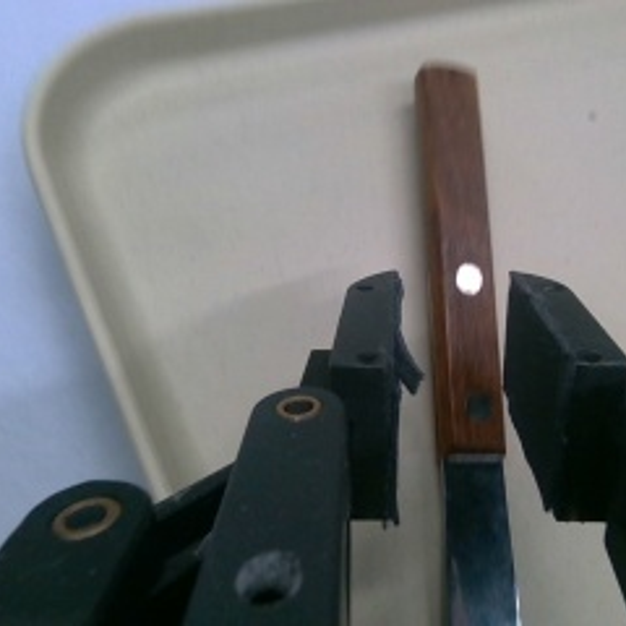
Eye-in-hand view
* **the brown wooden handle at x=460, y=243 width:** 0.013m
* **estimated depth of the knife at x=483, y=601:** 0.092m
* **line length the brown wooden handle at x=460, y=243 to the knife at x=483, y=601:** 0.067m
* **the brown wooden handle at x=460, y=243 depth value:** 0.119m
